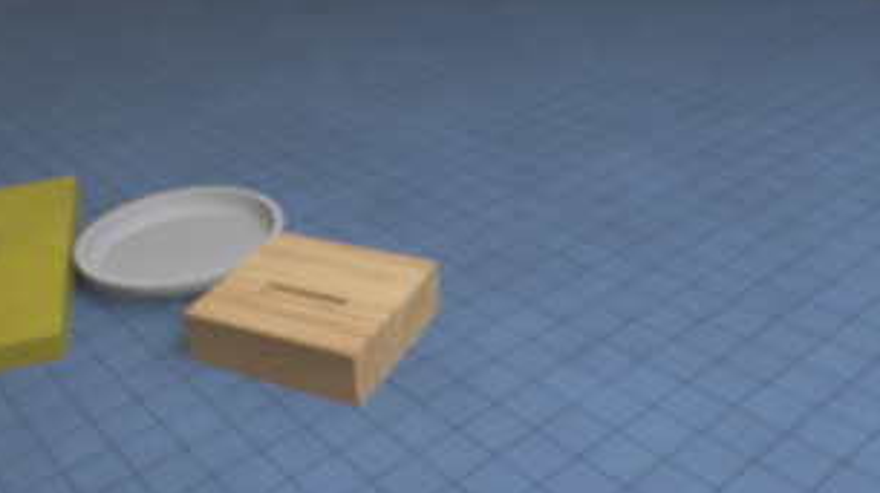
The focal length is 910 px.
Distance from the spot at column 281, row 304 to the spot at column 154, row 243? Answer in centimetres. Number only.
12.2
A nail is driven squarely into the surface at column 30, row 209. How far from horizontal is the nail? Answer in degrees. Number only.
90
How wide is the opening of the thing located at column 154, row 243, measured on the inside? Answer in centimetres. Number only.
9.0
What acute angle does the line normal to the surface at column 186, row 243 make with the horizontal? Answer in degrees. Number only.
90
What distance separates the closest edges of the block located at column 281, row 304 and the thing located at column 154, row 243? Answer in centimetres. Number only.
0.8
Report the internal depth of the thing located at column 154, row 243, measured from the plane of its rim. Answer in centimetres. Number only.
1.1
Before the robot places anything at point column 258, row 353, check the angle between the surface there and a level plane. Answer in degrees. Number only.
90
